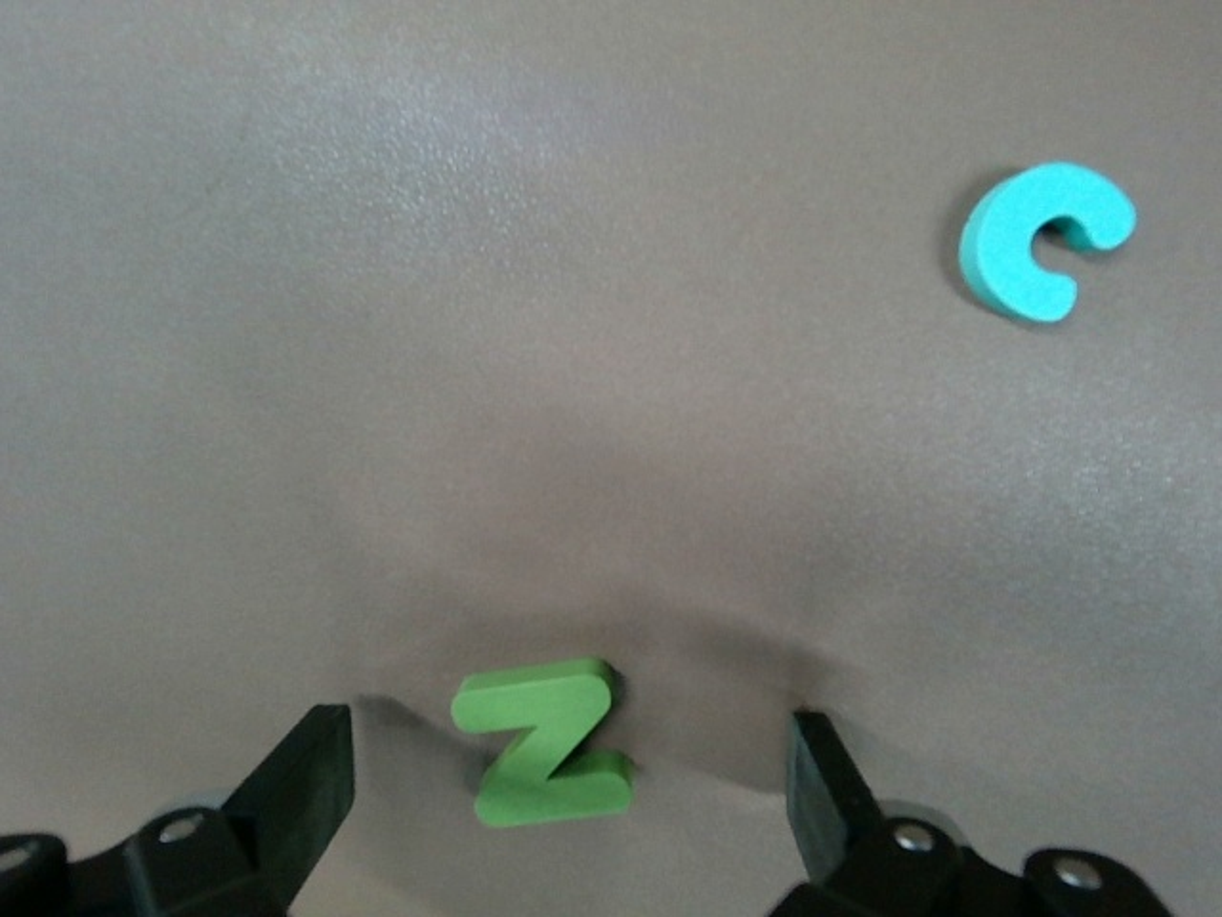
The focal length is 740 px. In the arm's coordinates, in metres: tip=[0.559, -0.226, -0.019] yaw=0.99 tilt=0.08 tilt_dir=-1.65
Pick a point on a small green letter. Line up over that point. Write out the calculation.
Small green letter: pixel (558, 702)
Where the gripper would land: (570, 746)
Error right in the picture ≈ 0.000 m
Error up in the picture ≈ 0.019 m
Picture right, in the arm's axes = (cos(yaw), sin(yaw)) = (cos(0.99), sin(0.99)) = (0.549, 0.836)
Picture up, in the arm's axes = (-sin(yaw), cos(yaw)) = (-0.836, 0.549)
Move = error right × picture right + error up × picture up = 0.000 × (0.549, 0.836) + 0.019 × (-0.836, 0.549) = (-0.016, 0.010) m
Goal = tip + move = (0.559, -0.226) + (-0.016, 0.010) = (0.543, -0.216) m
Length of the move = √((-0.016)² + 0.010²) = 0.019 m
Lined up already (within 0.02 m)? 0.019 < 0.02, so yes
